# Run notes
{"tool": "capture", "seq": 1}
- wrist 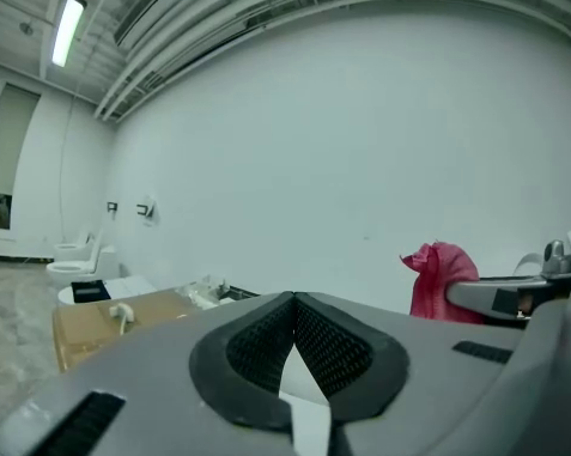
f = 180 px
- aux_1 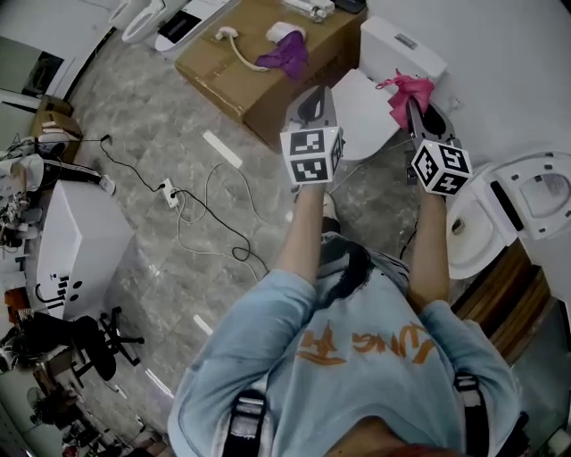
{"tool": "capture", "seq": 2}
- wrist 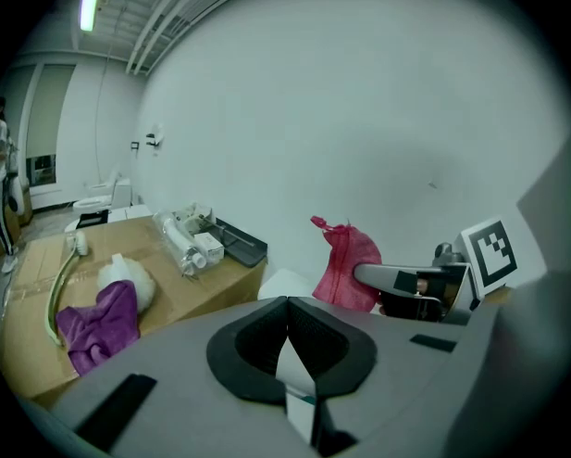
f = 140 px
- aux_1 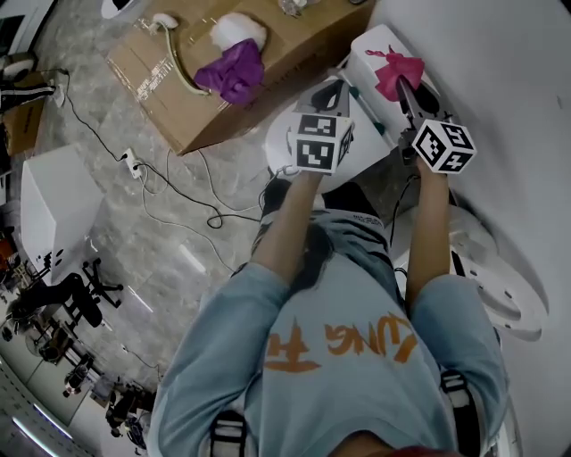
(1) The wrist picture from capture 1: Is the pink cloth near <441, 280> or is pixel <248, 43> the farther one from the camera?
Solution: Pixel <248, 43> is further.
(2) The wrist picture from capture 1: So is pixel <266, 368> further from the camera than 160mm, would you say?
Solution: no
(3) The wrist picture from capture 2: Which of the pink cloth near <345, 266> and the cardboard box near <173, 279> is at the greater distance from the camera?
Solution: Looks like the cardboard box.
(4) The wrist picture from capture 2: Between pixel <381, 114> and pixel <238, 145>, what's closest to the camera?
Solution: Pixel <381, 114> is in front.
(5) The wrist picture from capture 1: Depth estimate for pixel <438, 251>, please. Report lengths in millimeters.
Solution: Depth: 149mm.
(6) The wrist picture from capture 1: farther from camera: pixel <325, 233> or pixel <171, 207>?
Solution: Pixel <171, 207> sits farther back.
